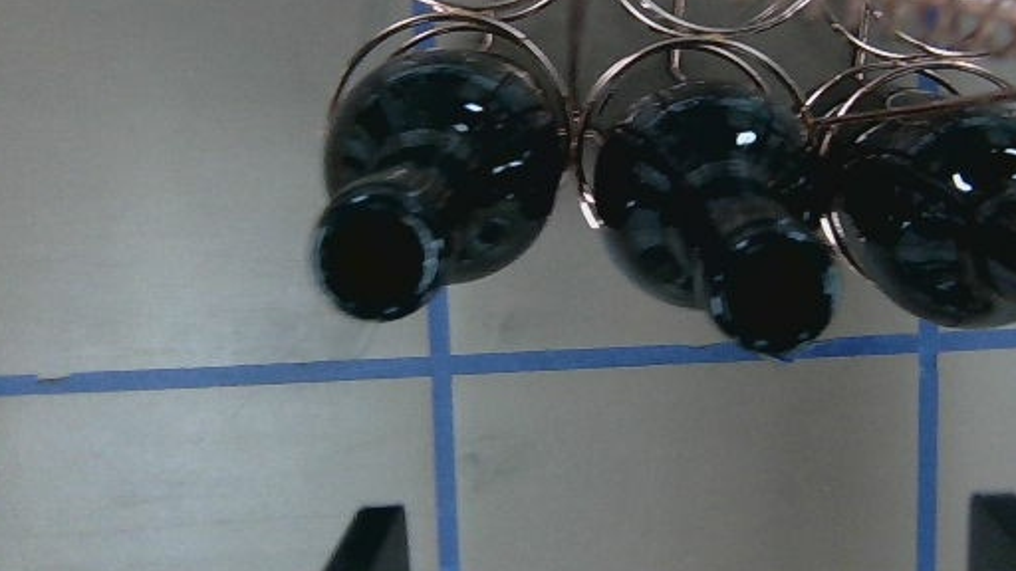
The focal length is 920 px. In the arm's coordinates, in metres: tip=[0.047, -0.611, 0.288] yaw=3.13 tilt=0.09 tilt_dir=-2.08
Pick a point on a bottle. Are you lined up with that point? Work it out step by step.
Bottle: pixel (443, 159)
Spot straight below the gripper: (614, 283)
Gap right in the picture ≈ -0.048 m
Gap up in the picture ≈ 0.062 m
Picture right, in the arm's axes = (cos(yaw), sin(yaw)) = (cos(3.13), sin(3.13)) = (-1.000, 0.012)
Picture up, in the arm's axes = (-sin(yaw), cos(yaw)) = (-0.012, -1.000)
Move = gap right * picture right + gap up * picture up = -0.048 * (-1.000, 0.012) + 0.062 * (-0.012, -1.000) = (0.047, -0.063) m
Goal = tip + move = (0.047, -0.611) + (0.047, -0.063) = (0.094, -0.674) m
Distance to move = sqrt(0.047^2 + (-0.063)^2) = 0.079 m
Lined up (within 0.02 m)? 0.079 >= 0.02, so no
